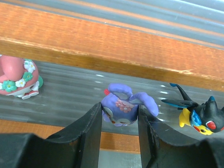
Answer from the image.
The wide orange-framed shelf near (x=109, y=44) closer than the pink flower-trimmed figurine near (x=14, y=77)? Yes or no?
Yes
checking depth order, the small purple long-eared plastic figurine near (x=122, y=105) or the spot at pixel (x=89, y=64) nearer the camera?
The spot at pixel (x=89, y=64)
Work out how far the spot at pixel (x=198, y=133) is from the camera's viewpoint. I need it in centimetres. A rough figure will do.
21 centimetres
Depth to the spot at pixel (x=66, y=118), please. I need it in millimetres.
192 millimetres
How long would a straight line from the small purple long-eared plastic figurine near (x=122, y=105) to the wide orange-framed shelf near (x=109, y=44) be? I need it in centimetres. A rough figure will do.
7 centimetres
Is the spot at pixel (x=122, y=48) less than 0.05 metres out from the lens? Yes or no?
No
